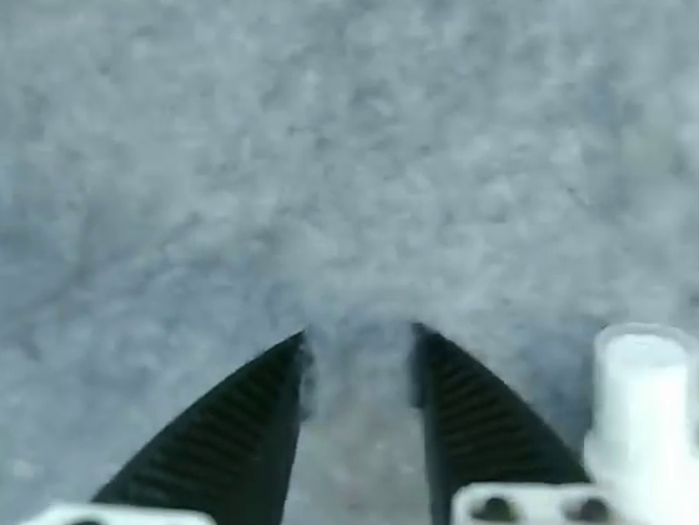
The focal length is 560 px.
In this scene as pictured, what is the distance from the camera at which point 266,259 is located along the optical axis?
0.10 m

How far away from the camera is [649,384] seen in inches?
4.06

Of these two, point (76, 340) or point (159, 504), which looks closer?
point (159, 504)

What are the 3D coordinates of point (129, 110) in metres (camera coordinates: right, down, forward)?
(-0.037, -0.026, 0.095)

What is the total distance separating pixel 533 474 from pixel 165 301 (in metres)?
0.07

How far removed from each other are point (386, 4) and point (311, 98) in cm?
1.8

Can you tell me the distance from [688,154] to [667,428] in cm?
5.0

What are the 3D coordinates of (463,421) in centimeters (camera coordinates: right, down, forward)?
(2.0, 2.7, 9.8)

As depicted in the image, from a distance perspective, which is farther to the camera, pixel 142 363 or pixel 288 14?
pixel 142 363

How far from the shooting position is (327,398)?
115mm

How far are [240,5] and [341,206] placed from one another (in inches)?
1.41

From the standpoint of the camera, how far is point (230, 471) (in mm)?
89

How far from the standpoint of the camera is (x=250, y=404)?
10.4 cm

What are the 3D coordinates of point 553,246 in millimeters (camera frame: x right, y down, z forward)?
(36, -3, 100)

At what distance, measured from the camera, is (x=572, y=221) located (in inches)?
3.85

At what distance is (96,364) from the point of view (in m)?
0.12

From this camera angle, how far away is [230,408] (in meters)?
0.10

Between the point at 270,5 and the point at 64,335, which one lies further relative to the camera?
the point at 64,335

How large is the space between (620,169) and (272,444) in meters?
0.07

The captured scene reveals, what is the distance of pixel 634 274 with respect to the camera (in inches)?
3.98
